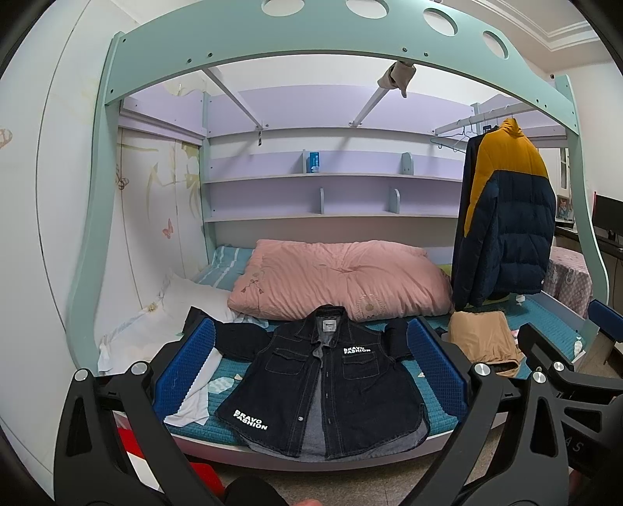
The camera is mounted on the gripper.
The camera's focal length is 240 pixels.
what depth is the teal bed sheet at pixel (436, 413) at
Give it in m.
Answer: 0.520 m
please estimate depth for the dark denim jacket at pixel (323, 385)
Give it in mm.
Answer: 667 mm
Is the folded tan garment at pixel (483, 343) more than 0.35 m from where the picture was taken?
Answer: Yes
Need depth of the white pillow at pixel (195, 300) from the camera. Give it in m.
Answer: 0.946 m
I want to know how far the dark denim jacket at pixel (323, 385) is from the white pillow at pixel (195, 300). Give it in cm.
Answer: 64.8 cm
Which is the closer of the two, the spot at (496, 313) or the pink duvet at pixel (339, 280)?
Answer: The spot at (496, 313)
